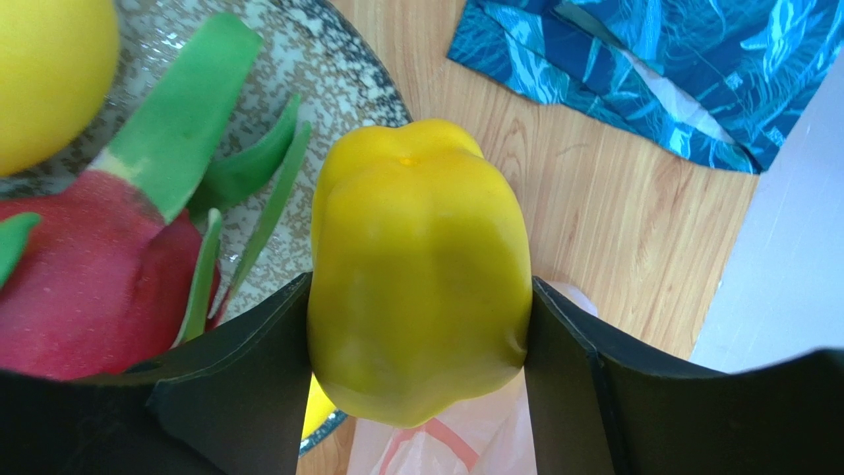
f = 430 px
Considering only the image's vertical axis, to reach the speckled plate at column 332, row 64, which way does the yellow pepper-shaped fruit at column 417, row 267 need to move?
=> up
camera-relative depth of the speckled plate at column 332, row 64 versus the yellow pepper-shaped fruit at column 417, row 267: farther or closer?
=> farther
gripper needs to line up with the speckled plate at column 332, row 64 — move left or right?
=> left
